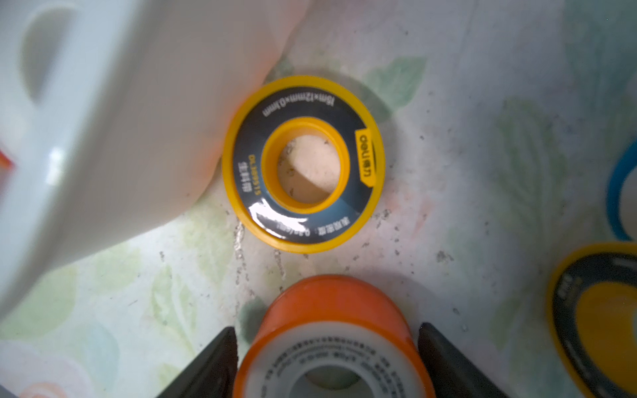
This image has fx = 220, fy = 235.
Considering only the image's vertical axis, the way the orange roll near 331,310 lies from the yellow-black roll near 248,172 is down.
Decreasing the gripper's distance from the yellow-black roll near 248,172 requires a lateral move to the left.
